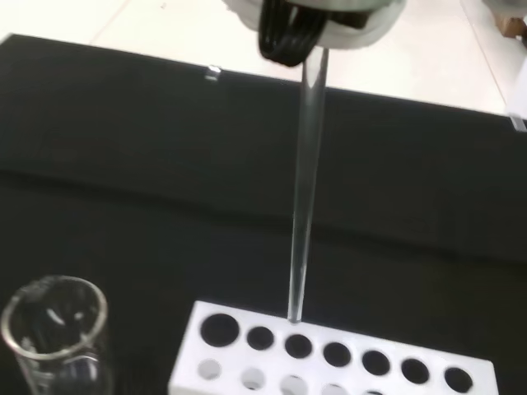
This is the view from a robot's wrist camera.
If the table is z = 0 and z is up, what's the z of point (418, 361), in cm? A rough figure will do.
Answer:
9 centimetres.
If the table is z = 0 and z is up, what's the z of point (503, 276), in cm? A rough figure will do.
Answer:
0 centimetres.
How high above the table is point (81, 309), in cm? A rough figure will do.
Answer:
7 centimetres.
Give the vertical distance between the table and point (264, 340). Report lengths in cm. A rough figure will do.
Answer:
9 centimetres.
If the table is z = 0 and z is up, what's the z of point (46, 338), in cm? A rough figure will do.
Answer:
5 centimetres.
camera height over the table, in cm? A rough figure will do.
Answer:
41 centimetres.
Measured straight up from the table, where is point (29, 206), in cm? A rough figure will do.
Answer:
0 centimetres.
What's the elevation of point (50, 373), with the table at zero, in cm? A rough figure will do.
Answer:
7 centimetres.
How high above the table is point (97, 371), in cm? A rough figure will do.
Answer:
4 centimetres.
